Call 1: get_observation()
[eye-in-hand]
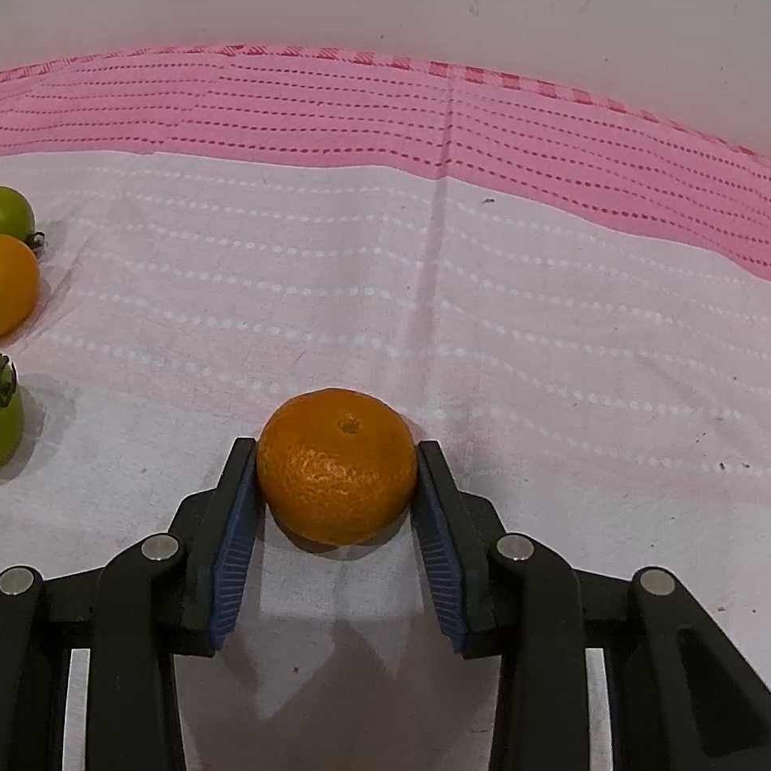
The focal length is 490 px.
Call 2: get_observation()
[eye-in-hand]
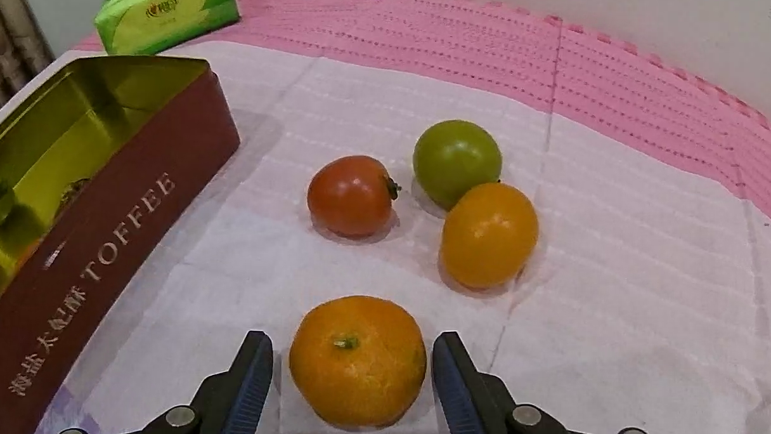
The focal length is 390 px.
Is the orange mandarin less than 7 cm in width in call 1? yep
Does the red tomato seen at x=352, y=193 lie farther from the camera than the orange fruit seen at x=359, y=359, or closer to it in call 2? farther
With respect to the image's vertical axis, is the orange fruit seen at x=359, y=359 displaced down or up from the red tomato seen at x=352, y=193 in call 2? down
